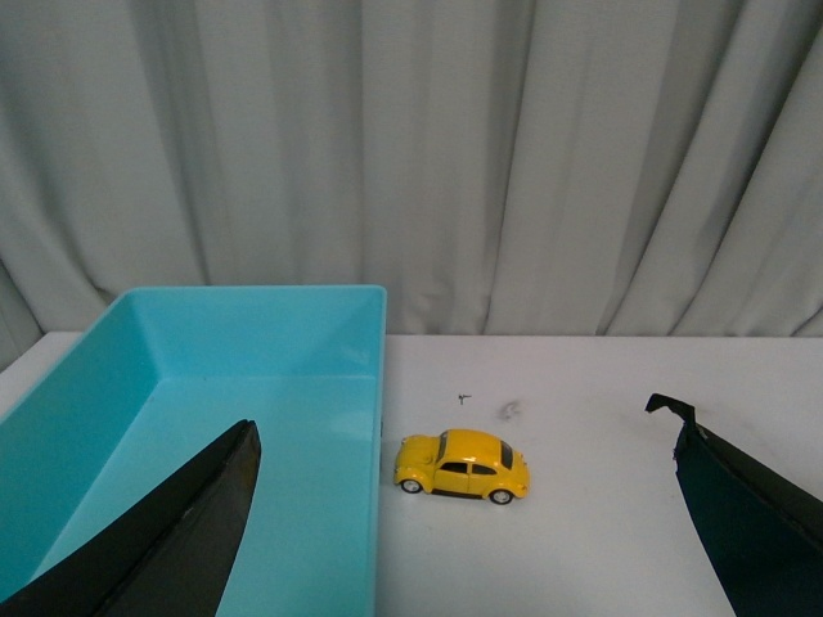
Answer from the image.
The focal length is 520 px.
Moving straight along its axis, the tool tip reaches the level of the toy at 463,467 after 20.2 centimetres.
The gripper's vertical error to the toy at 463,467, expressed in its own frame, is 22.4 centimetres down.
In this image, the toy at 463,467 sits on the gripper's right.
